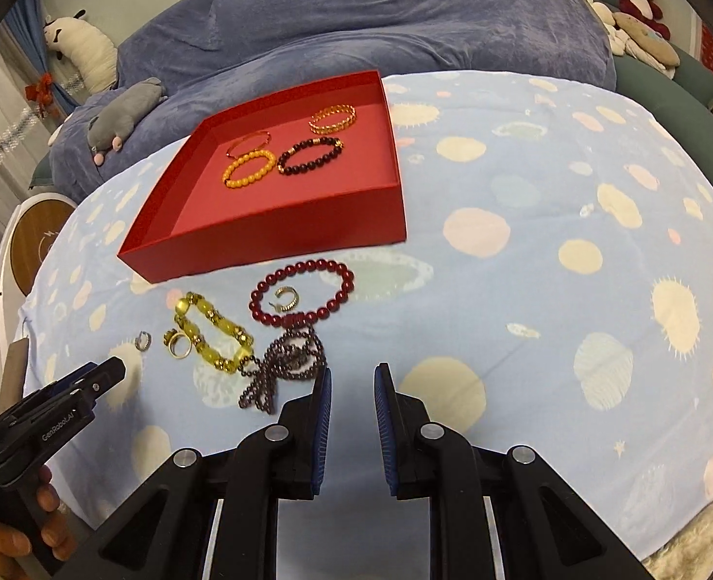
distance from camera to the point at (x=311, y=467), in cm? 6.7 cm or so.
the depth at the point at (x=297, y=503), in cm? About 12.8 cm from the camera.
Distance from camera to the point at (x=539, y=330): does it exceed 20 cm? no
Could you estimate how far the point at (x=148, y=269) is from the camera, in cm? Its depth is about 22.0 cm.
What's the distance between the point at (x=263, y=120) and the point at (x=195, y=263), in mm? Best guess: 236 mm.
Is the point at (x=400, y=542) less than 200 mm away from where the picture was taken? yes
